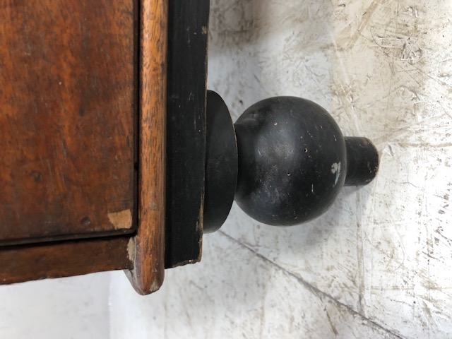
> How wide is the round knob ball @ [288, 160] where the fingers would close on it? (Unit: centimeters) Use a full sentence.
The round knob ball @ [288, 160] measures 9.0 centimeters across.
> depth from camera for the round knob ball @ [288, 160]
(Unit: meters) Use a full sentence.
The range from the camera to the round knob ball @ [288, 160] is 0.429 meters.
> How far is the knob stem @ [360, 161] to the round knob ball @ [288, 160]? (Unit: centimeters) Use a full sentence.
The knob stem @ [360, 161] and the round knob ball @ [288, 160] sit about 8.7 centimeters from each other.
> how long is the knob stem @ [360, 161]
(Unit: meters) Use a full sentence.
A ruler laid along the knob stem @ [360, 161] would read about 0.038 meters.
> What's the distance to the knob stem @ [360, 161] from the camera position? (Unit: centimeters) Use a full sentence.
From the lens, the knob stem @ [360, 161] is about 49.0 centimeters away.
